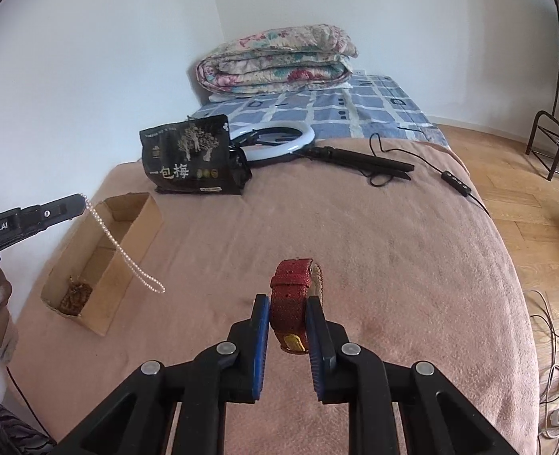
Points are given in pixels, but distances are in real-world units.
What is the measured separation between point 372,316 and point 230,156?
33.3cm

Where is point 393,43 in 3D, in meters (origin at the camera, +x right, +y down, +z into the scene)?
(0.680, -1.122, 1.062)

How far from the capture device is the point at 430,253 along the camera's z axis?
289 millimetres

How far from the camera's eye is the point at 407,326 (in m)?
0.23

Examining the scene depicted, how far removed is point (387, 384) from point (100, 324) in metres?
0.37

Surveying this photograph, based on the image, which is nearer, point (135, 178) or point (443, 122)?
point (135, 178)

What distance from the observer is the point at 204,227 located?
40.2 centimetres

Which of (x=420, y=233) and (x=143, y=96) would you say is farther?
(x=143, y=96)

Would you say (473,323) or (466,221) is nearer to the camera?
(473,323)

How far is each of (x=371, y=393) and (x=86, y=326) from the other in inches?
14.19

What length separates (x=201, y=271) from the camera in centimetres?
33.4

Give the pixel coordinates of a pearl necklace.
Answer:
(123, 253)

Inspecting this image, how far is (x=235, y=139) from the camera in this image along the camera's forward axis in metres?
0.63

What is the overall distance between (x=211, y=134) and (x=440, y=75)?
5.144ft

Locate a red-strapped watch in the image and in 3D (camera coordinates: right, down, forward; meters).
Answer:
[291, 295], at (0.006, 0.032, 0.114)

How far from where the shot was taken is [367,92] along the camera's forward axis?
927mm

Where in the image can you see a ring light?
(277, 145)

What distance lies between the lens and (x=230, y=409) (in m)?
0.20

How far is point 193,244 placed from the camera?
0.38 meters

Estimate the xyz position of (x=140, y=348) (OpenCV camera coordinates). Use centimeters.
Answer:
(-18.3, 15.5, 25.6)
